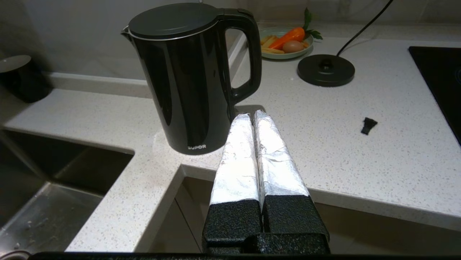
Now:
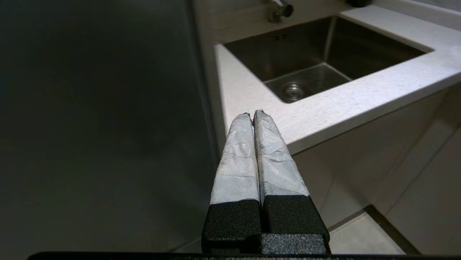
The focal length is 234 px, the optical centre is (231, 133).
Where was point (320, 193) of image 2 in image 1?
out of view
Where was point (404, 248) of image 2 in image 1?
out of view
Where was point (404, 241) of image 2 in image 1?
out of view
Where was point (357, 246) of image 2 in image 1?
out of view
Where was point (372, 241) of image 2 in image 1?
out of view
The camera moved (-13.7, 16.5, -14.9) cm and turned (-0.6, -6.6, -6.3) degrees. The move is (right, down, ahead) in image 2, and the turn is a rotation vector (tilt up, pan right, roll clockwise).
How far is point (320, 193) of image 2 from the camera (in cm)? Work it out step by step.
Match in image 1: out of view, so can't triangulate
Depth: about 71.7 cm
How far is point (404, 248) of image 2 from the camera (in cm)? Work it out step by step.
Match in image 1: out of view, so can't triangulate
Depth: about 105.3 cm
